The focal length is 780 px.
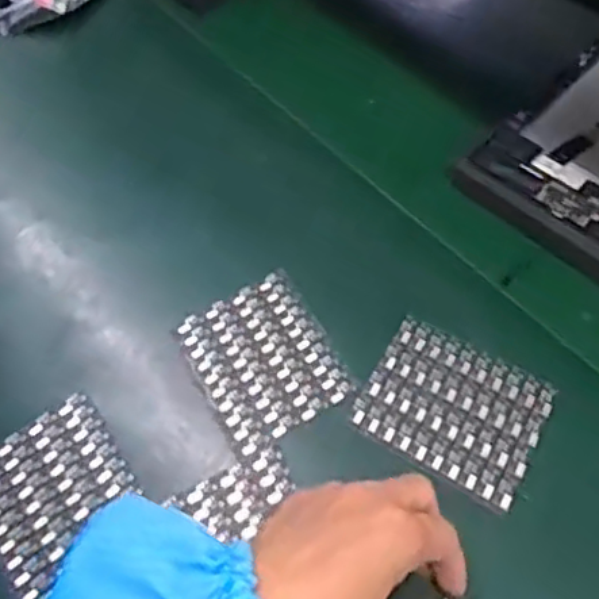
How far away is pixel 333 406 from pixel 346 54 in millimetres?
415

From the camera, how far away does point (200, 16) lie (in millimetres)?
684

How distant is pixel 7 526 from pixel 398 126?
0.387 meters

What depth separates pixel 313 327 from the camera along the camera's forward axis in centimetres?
51.7

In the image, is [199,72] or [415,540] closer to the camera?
[415,540]

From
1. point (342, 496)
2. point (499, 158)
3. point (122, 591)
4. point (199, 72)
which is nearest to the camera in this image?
point (122, 591)

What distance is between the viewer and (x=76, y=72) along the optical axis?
0.670m

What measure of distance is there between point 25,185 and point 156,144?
4.27 inches

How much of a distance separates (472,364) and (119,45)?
42.5 centimetres

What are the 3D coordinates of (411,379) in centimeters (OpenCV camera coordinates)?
(6.9, 4.6, 49.4)

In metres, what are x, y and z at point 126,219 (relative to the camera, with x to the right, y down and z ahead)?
(-0.131, -0.062, 0.585)

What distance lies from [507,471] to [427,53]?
1.561 feet

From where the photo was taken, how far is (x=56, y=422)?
0.497 m

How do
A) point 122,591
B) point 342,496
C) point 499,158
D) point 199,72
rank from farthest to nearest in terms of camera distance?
point 199,72 → point 499,158 → point 342,496 → point 122,591

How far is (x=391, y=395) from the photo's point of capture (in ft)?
1.607

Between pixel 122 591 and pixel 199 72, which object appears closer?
pixel 122 591

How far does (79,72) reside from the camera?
669mm

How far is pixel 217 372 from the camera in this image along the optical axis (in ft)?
1.659

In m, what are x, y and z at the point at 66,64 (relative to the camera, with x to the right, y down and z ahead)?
(-0.212, -0.214, 0.679)

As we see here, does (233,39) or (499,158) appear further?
(233,39)

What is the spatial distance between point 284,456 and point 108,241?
0.696 feet

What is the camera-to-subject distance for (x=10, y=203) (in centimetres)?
60.4

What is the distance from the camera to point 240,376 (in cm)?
50.4
